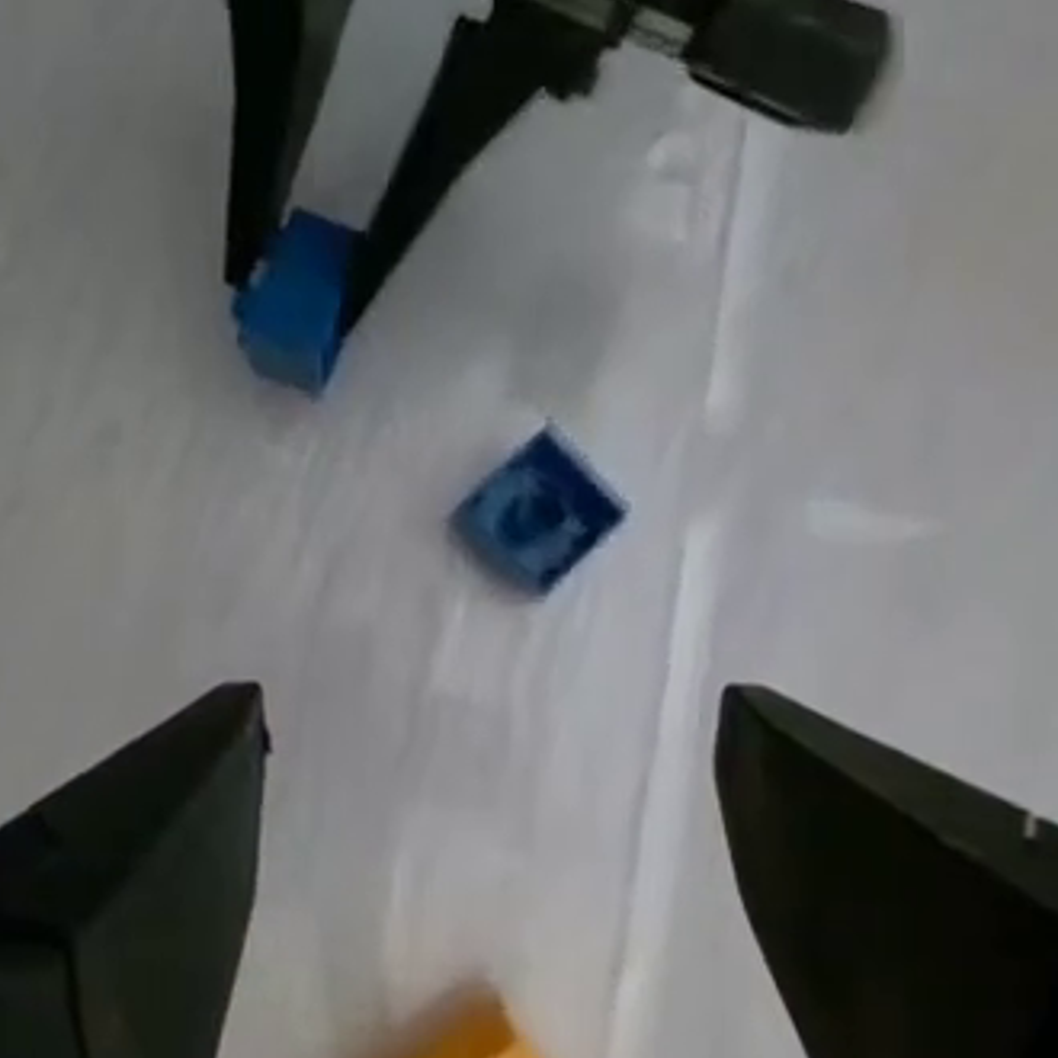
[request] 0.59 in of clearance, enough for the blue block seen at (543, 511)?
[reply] No
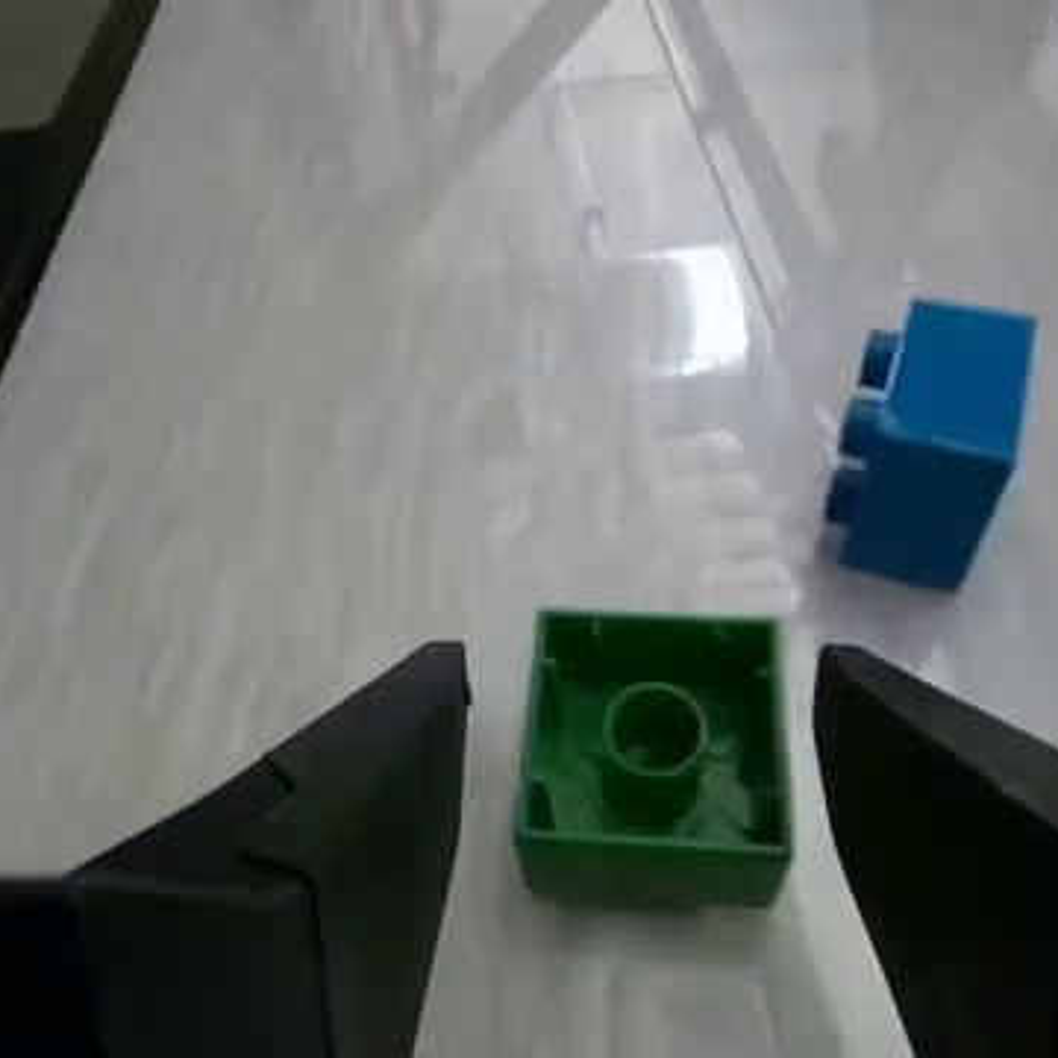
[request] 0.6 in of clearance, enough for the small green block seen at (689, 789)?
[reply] No
